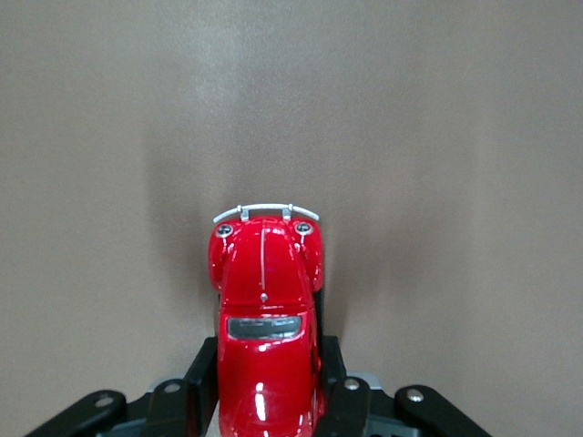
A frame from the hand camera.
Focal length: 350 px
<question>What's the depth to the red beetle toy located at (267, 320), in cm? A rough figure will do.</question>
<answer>roughly 12 cm</answer>
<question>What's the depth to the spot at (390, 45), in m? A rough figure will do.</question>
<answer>roughly 0.14 m</answer>
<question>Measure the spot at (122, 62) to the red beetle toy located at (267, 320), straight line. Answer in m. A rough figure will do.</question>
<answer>roughly 0.12 m</answer>
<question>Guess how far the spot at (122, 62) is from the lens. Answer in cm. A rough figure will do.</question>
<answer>roughly 14 cm</answer>
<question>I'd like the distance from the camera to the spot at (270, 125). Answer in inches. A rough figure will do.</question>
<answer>roughly 6 in</answer>
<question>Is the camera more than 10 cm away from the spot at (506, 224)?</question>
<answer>yes</answer>
